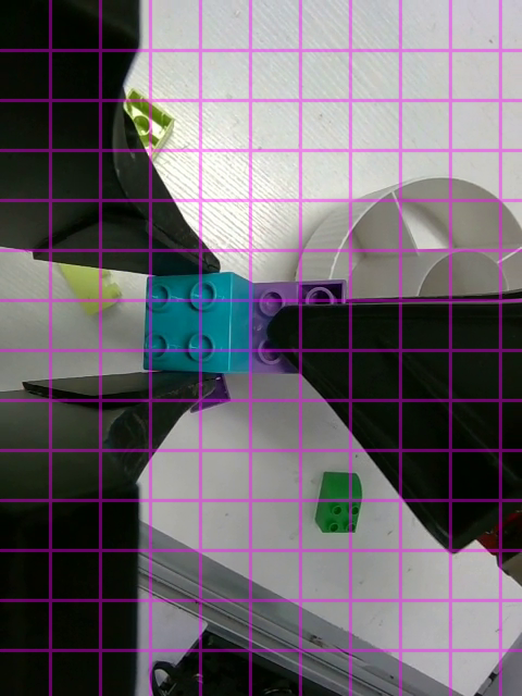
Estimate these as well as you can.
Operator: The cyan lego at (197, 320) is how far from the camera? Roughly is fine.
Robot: 13 cm.
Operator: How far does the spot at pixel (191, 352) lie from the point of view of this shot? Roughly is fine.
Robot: 13 cm.
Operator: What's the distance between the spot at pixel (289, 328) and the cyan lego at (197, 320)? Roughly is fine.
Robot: 3 cm.
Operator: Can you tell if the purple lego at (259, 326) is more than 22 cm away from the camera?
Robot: No.
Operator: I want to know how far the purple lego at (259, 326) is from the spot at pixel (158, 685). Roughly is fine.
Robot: 39 cm.
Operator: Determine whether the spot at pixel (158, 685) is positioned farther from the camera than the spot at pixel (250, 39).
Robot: Yes.
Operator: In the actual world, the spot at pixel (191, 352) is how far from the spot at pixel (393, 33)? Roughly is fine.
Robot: 33 cm.
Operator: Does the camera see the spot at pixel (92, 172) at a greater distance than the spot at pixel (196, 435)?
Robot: No.
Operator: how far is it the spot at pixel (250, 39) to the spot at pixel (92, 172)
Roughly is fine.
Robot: 31 cm.
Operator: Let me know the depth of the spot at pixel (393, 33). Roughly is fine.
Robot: 32 cm.
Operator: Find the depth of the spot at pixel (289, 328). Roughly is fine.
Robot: 13 cm.
